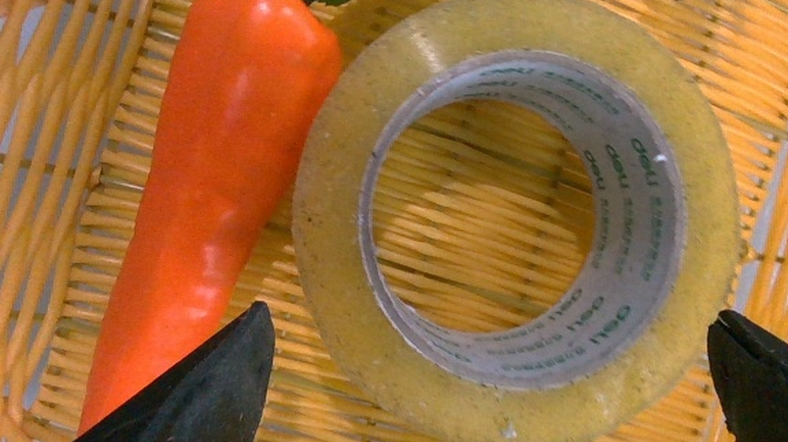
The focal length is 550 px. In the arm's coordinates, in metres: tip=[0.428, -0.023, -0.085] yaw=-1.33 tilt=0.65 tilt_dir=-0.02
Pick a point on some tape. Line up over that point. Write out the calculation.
Tape: at (507, 401)
Spot straight below the gripper: (414, 301)
Gap right in the image ≈ 0.014 m
Gap up in the image ≈ -0.020 m
Image right, in the arm's axes = (cos(yaw), sin(yaw)) = (cos(-1.33), sin(-1.33)) = (0.238, -0.971)
Image up, in the arm's axes = (-sin(yaw), cos(yaw)) = (0.971, 0.238)
Move = gap right × image right + gap up × image up = 0.014 × (0.238, -0.971) + (-0.020) × (0.971, 0.238) = (-0.016, -0.018) m
Goal = tip + move = (0.428, -0.023) + (-0.016, -0.018) = (0.412, -0.041) m
Length of the move = √((-0.016)² + (-0.018)²) = 0.024 m
Lined up before the move (within 0.02 m)? 0.024 ≥ 0.02, so no
